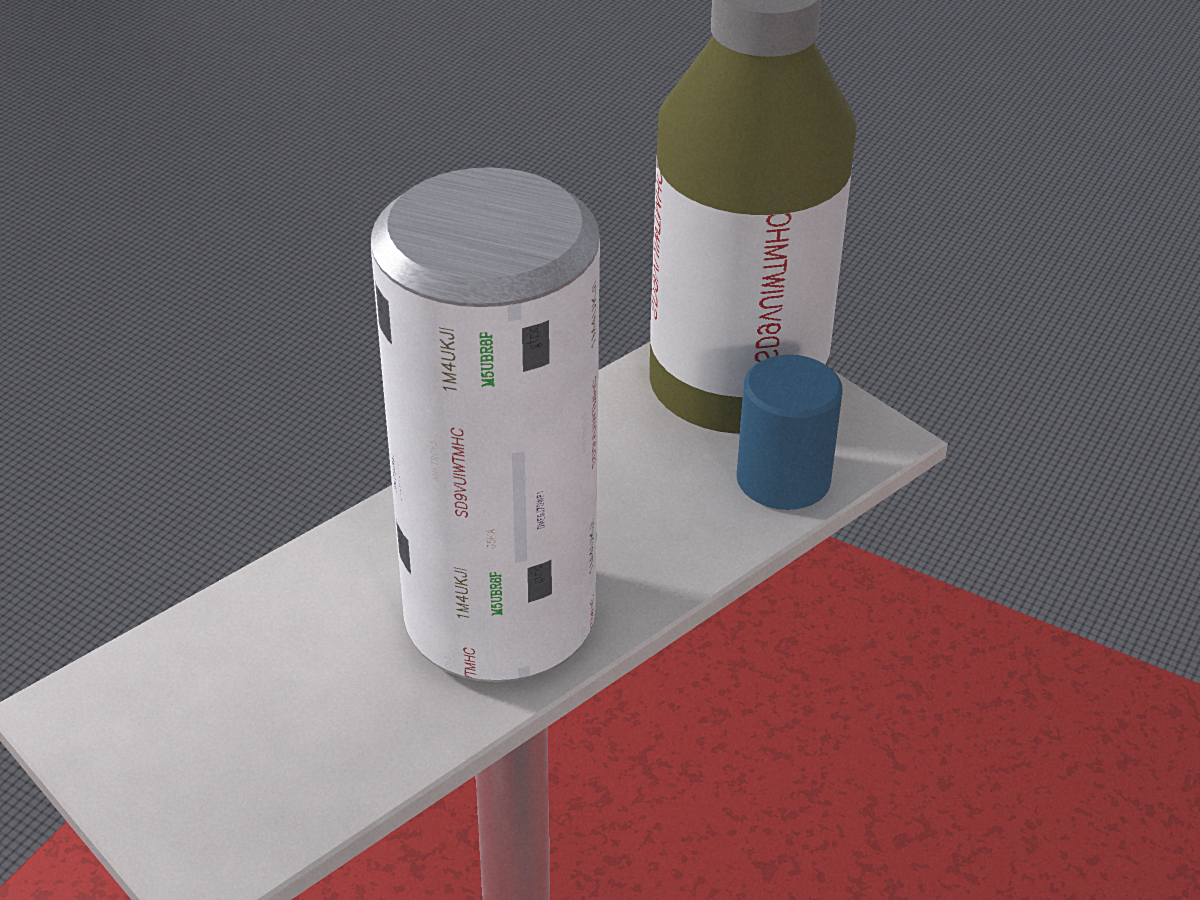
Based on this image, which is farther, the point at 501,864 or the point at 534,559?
the point at 501,864

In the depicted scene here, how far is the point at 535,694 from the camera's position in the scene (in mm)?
487

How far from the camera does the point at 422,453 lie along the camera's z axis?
17.23 inches

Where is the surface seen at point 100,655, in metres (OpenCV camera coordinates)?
(-0.137, 0.056, 0.496)

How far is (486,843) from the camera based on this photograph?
1.964 ft

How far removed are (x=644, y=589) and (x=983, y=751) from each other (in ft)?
1.137

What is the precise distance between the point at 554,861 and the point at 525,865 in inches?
6.53

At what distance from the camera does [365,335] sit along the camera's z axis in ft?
7.054

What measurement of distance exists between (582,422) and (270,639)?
12.1 centimetres

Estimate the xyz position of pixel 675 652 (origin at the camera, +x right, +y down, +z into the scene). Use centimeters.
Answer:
(3.5, 9.5, 85.3)

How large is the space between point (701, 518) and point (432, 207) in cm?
15.6

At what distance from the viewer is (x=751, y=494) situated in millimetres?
543

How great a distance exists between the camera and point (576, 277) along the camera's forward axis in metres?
0.410

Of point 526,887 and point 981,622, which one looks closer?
point 526,887

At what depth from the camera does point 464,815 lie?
781 millimetres

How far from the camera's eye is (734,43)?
1.630ft

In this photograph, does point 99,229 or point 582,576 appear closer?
point 582,576
